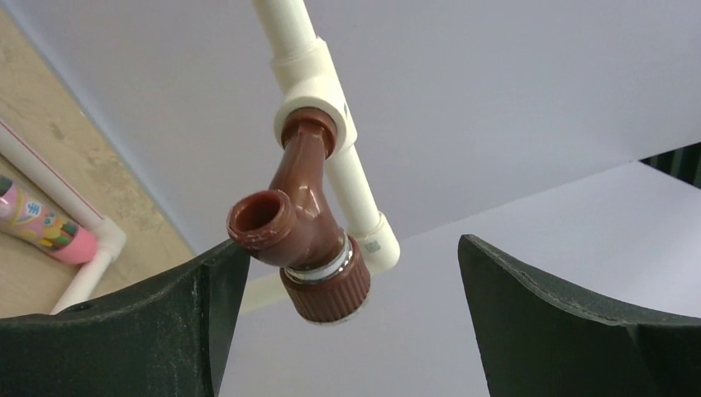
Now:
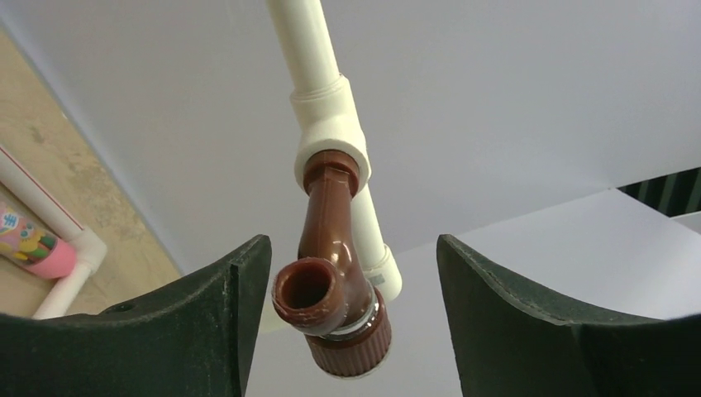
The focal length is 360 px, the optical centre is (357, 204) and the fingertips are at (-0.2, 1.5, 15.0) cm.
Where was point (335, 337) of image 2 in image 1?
[309, 281]
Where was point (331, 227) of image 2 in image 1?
[299, 173]
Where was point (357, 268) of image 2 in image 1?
[328, 216]
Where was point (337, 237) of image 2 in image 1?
[304, 183]
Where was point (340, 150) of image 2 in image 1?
[315, 107]
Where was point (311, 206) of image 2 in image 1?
[284, 158]
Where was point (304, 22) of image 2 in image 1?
out of view
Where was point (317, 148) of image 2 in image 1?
[294, 106]
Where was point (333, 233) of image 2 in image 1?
[301, 179]
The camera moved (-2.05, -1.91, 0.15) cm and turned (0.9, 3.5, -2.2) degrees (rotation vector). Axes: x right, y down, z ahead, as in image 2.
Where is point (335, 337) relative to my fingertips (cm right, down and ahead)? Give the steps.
In image 1: (309, 281)
Lens distortion: small
Without the rotation = (309, 281) rotated by (-0.9, -3.5, 2.2) degrees = (283, 285)
Parallax in x = 283 - 335 = -52 px
Pixels from centre = 283 - 357 = -74 px
Depth = (focal length * move right - pixels from centre * move ahead) / parallax = (360 * (-2.05) - (-74) * 0.15) / (-52) = (-738 - (-11.1)) / (-52) = -726.9 / (-52) = 14.0 cm
Right of the camera = (x - centre x) * depth / focal length = (335 - 357) * 14.0 / 360 = -0.9 cm
Down from the camera = (y - centre y) * depth / focal length = (337 - 204) * 14.0 / 360 = 5.2 cm
Offset = (right, down, depth) - fingertips = (-0.9, 5.2, 14.0) - (-0.2, 1.5, 15.0) = (-0.7, 3.7, -1.0) cm
Would the fingertips close on that exact spot? maybe
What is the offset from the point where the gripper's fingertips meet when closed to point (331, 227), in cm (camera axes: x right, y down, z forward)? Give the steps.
In image 1: (299, 173)
Lens distortion: small
Without the rotation = (299, 173) rotated by (-0.9, -3.5, 2.2) degrees = (277, 176)
Parallax in x = 277 - 331 = -54 px
Pixels from centre = 277 - 357 = -80 px
Depth = (focal length * move right - pixels from centre * move ahead) / parallax = (360 * (-2.05) - (-80) * 0.15) / (-54) = (-738 - (-12)) / (-54) = -726 / (-54) = 13.4 cm
Right of the camera = (x - centre x) * depth / focal length = (331 - 357) * 13.4 / 360 = -1.0 cm
Down from the camera = (y - centre y) * depth / focal length = (227 - 204) * 13.4 / 360 = 0.9 cm
Offset = (right, down, depth) - fingertips = (-1.0, 0.9, 13.4) - (-0.2, 1.5, 15.0) = (-0.8, -0.6, -1.6) cm
Would the fingertips close on that exact spot? maybe
